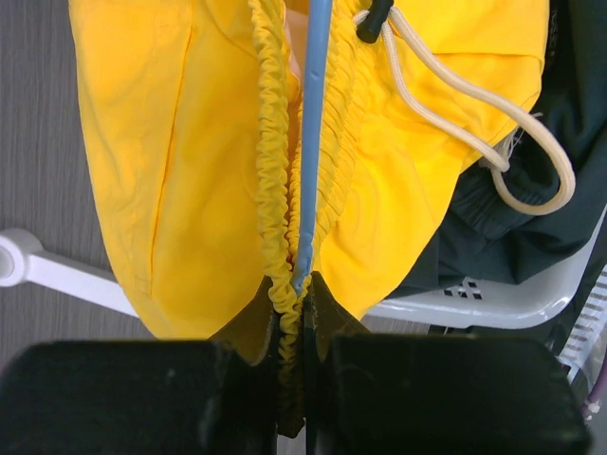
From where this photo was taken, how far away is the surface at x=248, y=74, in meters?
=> 0.159 m
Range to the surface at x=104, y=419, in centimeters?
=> 3.0 cm
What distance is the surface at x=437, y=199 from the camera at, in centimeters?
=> 19.1 cm
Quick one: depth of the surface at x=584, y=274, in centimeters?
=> 33.6 cm
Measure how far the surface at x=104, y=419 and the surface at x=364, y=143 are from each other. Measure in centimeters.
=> 16.4 cm
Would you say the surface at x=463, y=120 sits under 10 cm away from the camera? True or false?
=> False
